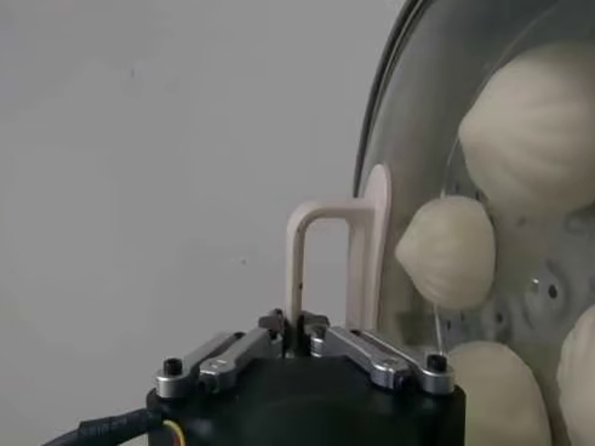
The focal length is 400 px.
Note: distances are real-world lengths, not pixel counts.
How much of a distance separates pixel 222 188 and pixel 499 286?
32.6 cm

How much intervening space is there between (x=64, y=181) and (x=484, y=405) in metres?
0.490

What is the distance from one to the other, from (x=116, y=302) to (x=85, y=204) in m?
0.135

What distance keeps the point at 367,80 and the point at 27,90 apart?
0.401 meters

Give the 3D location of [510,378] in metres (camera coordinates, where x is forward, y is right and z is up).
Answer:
(0.213, 0.111, -0.081)

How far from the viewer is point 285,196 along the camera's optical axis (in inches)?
19.27

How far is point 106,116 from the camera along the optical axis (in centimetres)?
45.6

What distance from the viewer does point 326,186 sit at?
49.1 cm

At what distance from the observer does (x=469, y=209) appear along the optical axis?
0.859 ft

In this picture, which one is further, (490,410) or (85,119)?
(85,119)

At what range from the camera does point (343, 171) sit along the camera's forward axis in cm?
48.7

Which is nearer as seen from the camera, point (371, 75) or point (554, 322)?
point (554, 322)

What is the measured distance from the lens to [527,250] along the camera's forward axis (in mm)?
243

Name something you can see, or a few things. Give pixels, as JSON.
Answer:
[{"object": "round glass lid", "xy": [389, 110]}]

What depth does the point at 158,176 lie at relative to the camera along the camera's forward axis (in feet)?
1.554

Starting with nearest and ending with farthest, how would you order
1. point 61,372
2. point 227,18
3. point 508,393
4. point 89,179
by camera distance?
point 508,393, point 227,18, point 89,179, point 61,372

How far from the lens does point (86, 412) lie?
55.2cm

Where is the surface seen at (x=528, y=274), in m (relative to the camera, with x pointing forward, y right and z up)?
(0.240, 0.135, -0.030)
